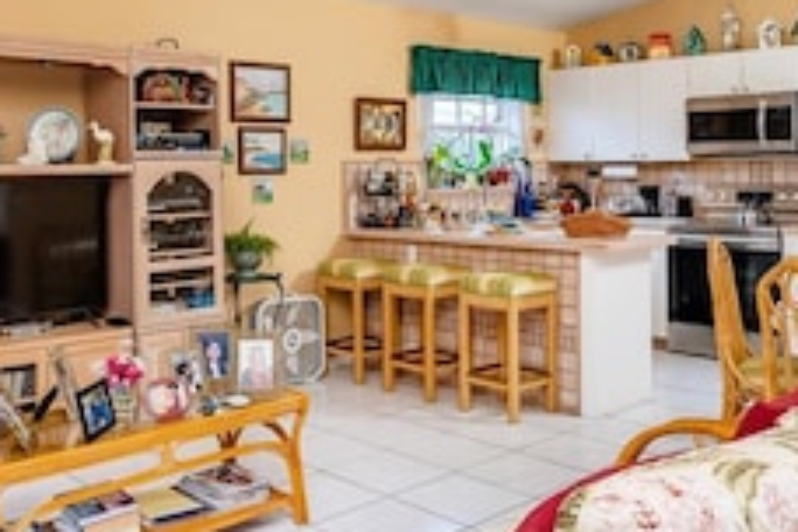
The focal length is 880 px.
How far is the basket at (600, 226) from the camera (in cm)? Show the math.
Edge pixels: (560, 224), (631, 224)
Real size ≈ 38.6 cm
Apparent size = 631 - 560 = 71 px
Distance from the camera = focal length * real size / apparent size = 880 * 38.6 / 71 = 478.4 cm
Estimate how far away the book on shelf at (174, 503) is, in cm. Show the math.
Edge pixels: (141, 522), (211, 505)
Real size ≈ 25.3 cm
Apparent size = sqrt((211 - 141)^2 + (522 - 505)^2) = 72 px
Distance from the camera = focal length * real size / apparent size = 880 * 25.3 / 72 = 309.2 cm
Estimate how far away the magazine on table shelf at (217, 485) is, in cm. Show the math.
Edge pixels: (176, 487), (270, 492)
Real size ≈ 34.5 cm
Apparent size = sqrt((270 - 176)^2 + (492 - 487)^2) = 94 px
Distance from the camera = focal length * real size / apparent size = 880 * 34.5 / 94 = 323.0 cm
